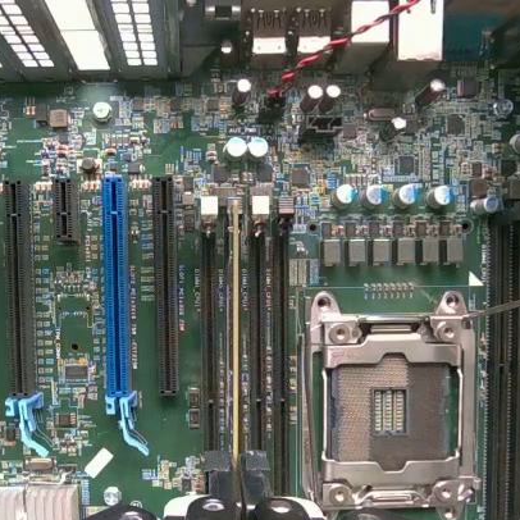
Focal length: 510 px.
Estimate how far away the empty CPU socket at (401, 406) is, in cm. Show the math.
Physical size ≈ 6.7 cm
Edge pixels: (323, 409), (474, 404)
Apparent size = √((474 - 323)² + (409 - 404)²) = 151 px
Distance from the camera = focal length × physical size / apparent size = 510 × 6.7 / 151 = 22.6 cm
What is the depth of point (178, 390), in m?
0.215
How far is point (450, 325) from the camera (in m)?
0.212
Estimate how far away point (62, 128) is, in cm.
21.3
